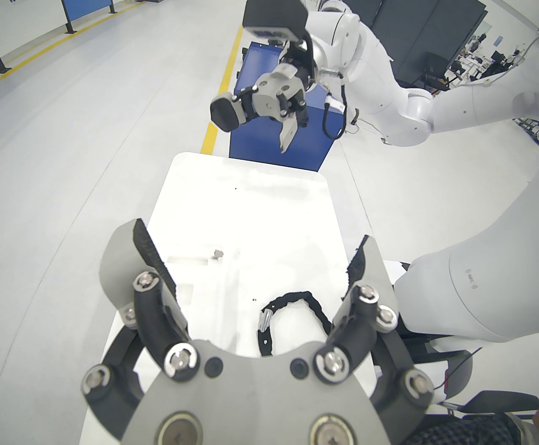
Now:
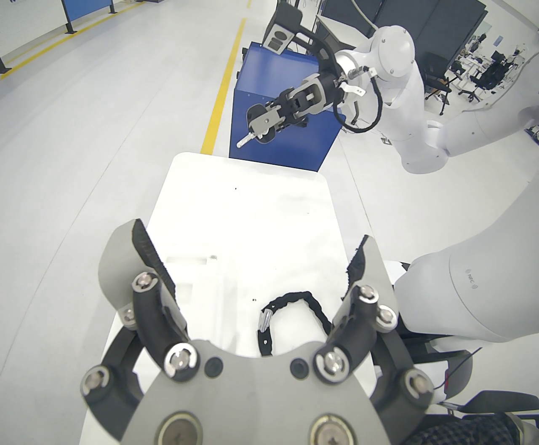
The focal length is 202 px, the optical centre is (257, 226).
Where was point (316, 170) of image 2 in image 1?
[316, 170]
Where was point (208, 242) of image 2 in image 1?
[208, 242]
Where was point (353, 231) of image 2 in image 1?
[353, 231]
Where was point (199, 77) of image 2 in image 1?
[199, 77]
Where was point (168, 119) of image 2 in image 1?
[168, 119]
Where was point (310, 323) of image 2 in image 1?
[310, 322]
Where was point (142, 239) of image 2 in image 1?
[143, 239]
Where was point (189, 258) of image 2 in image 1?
[190, 258]
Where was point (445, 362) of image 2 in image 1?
[445, 362]
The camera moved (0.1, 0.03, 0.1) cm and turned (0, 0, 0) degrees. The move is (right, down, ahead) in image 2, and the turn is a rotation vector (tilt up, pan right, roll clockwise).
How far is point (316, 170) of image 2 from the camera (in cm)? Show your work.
In image 1: (316, 170)
Lens distortion: small
Without the rotation = (316, 170) rotated by (0, 0, 0) degrees = (316, 170)
Shift in x = 316 − 316 = 0 px, too small to triangulate
Depth by eye ≈ 89.6 cm
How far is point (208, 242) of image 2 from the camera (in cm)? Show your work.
In image 1: (208, 242)
Lens distortion: small
Without the rotation = (208, 242) rotated by (0, 0, 0) degrees = (208, 242)
Shift in x = 208 − 208 = 0 px, too small to triangulate
Depth by eye ≈ 53.1 cm
